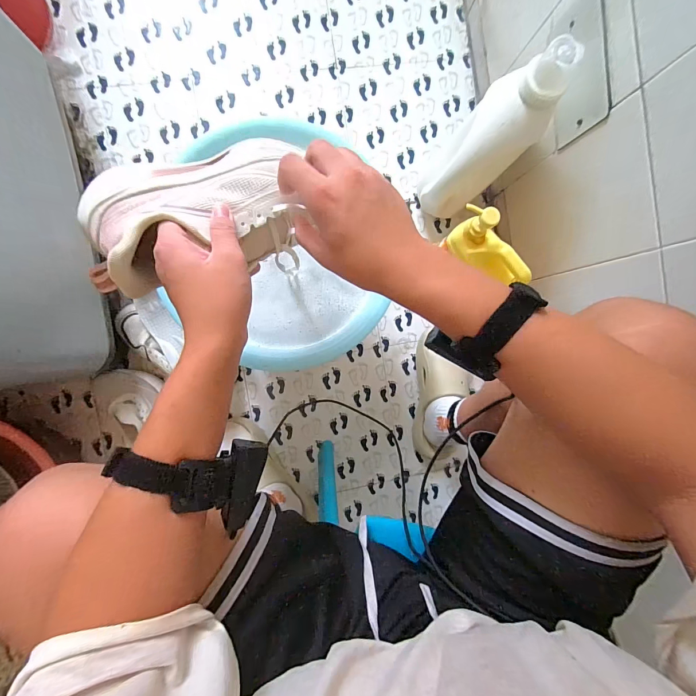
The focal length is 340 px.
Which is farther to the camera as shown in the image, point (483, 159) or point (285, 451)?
point (285, 451)

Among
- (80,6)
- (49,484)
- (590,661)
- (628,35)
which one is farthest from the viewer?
(80,6)

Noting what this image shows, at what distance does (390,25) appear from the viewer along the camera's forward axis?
0.708m

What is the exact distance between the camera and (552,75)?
427 millimetres

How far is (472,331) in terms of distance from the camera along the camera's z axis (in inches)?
9.80

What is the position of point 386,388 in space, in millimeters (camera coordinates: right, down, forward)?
(86, 90, 756)

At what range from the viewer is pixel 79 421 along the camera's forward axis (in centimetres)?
67.5

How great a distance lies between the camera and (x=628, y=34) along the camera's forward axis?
0.412 metres

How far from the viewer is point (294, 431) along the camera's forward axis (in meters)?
0.737

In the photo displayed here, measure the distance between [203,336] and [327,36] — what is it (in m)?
0.774

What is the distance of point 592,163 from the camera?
0.501 meters

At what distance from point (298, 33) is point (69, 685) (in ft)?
3.191

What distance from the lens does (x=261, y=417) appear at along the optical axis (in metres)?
0.729

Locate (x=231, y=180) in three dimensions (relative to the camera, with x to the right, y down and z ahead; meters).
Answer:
(-0.106, -0.152, 0.308)

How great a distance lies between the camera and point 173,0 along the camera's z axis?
663 mm

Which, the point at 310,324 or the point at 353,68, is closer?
the point at 310,324

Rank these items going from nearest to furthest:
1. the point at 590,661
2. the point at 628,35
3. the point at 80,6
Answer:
1. the point at 590,661
2. the point at 628,35
3. the point at 80,6

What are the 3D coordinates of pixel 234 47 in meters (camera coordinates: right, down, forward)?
(-0.227, -0.602, 0.680)

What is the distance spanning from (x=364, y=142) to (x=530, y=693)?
83.0 cm

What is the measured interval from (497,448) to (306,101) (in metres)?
0.745

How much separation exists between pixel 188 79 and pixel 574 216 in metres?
0.771
